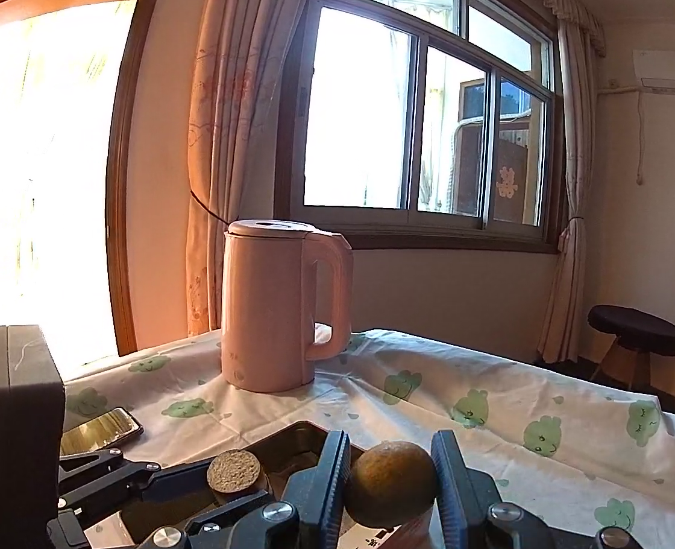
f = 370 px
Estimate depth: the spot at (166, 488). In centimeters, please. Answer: 15.7 centimeters.
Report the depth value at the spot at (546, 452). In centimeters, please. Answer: 31.8 centimeters.
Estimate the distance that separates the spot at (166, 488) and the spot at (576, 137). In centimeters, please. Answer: 243.9 centimeters.
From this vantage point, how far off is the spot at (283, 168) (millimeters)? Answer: 1204 millimeters.
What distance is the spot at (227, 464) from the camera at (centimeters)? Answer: 17.8 centimeters.
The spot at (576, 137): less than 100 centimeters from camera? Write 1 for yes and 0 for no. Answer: 0
